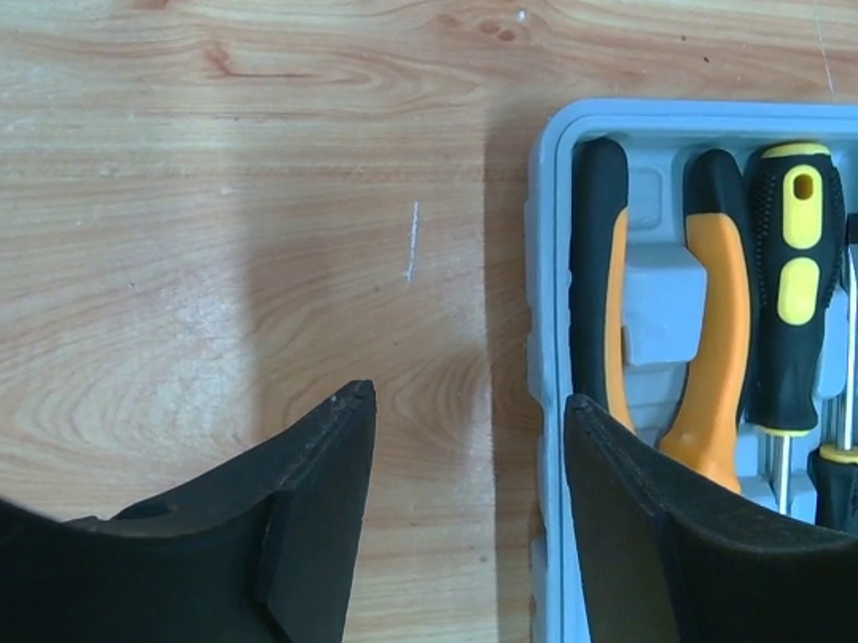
What is the projected distance from the fingertips to the yellow-and-black screwdriver at (x=798, y=206) along the approach direction, in centimeters? Just the number.

5.4

What left-right shift would put the TCP in line with the yellow-and-black screwdriver at (x=798, y=206), in centimeters?

right: 8.9

